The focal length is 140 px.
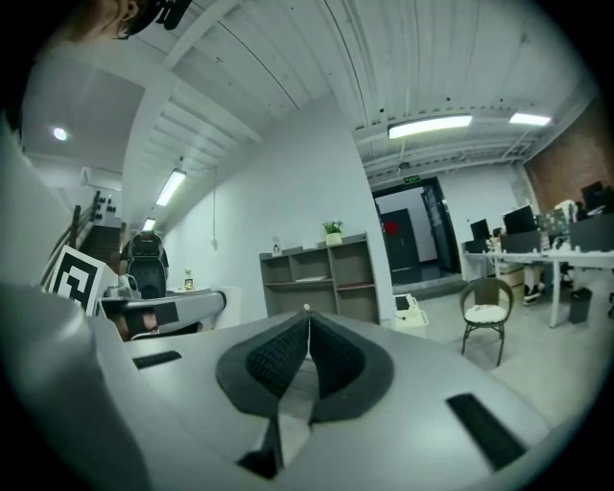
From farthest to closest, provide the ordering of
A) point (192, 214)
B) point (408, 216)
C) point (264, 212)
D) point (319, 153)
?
point (408, 216) → point (192, 214) → point (264, 212) → point (319, 153)

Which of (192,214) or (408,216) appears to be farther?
(408,216)

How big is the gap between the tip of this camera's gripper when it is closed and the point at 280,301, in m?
1.185

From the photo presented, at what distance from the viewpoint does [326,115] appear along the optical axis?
3.613 ft

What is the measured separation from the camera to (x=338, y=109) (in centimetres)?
105.6

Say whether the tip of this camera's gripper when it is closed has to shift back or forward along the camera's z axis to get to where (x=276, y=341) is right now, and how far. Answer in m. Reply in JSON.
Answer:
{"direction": "back", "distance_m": 0.035}

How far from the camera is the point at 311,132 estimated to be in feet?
3.787

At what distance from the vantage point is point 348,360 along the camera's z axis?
64mm

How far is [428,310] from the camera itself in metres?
1.922

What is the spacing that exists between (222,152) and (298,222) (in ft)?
5.516

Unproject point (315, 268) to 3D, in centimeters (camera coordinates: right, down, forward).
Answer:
(4.0, 18.4, 105.1)

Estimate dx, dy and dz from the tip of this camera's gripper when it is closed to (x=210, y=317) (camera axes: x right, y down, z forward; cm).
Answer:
(-11.5, 3.9, 3.9)

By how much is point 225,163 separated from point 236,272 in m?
1.559

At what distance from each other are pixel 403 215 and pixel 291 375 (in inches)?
171.93

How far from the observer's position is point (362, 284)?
0.836 meters

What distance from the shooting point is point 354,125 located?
5.094 feet

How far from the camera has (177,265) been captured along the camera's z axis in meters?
2.386

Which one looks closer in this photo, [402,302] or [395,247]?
[402,302]

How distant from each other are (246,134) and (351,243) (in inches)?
63.20

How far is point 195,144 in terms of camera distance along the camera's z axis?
1.359 metres

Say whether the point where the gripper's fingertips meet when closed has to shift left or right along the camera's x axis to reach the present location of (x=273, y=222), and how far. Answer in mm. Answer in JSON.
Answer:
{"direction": "left", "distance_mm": 312}

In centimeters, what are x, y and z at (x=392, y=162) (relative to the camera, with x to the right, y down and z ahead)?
(144.4, -140.2, 211.8)

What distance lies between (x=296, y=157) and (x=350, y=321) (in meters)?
1.392

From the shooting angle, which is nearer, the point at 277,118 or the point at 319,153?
the point at 319,153

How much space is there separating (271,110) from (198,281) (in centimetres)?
255.2

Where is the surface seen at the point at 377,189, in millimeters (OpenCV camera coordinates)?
(1628, -1292, 3169)

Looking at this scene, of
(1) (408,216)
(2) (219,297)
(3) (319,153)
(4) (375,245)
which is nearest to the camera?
(2) (219,297)
